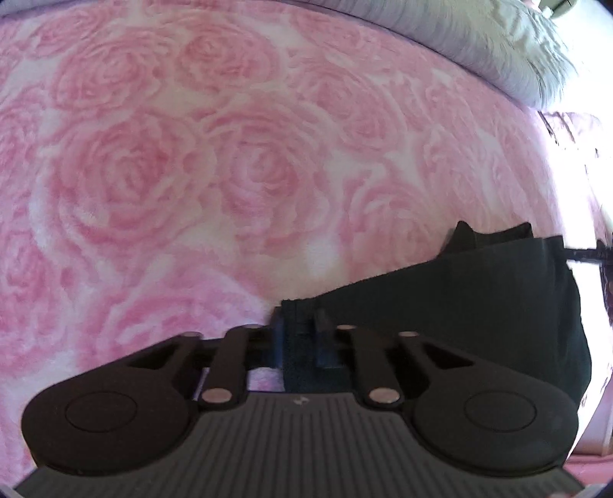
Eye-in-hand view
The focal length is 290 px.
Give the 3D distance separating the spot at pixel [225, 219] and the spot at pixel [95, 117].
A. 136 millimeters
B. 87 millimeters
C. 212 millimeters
A
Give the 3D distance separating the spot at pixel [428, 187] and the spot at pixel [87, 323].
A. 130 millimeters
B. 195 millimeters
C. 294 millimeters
C
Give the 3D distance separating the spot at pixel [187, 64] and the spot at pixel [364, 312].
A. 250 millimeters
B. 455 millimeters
A
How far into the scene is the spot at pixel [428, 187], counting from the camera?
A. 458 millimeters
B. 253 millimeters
B
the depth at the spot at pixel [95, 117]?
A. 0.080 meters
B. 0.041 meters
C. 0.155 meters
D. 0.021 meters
C
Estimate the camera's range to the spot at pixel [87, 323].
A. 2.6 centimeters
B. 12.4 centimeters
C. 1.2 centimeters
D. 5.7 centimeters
B
